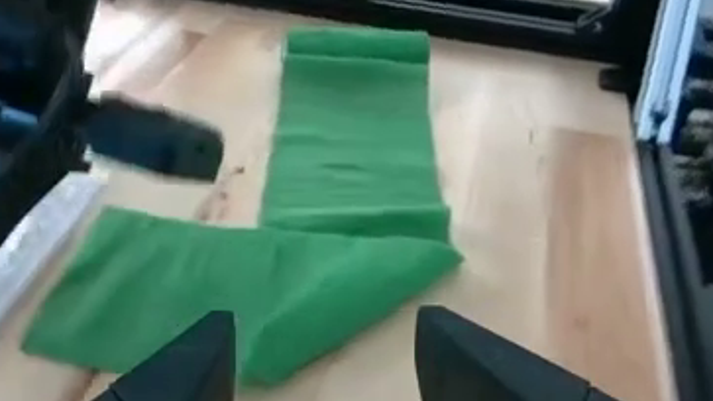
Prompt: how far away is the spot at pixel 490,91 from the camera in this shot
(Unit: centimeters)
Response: Approximately 48.4 cm.

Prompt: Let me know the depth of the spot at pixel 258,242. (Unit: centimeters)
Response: Approximately 32.7 cm.

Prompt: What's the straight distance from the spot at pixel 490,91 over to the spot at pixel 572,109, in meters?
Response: Approximately 0.057 m.

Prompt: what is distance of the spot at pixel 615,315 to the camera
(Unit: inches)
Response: Approximately 12.6 in.

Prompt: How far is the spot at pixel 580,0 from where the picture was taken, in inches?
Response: Approximately 22.6 in.

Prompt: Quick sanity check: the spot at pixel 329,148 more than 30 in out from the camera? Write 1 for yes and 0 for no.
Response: 0

